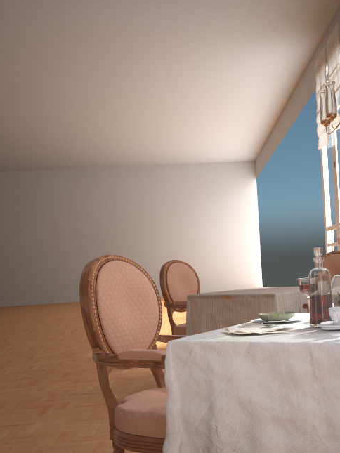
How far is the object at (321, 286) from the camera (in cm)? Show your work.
Edge pixels: (316, 247), (318, 325)
True size ≈ 22.3 cm
Size in the image = sqrt((318 - 316)^2 + (325 - 247)^2) = 78 px
Focal length ≈ 620 px
Distance from the camera = focal length * true size / size in the image = 620 * 22.3 / 78 = 177.3 cm
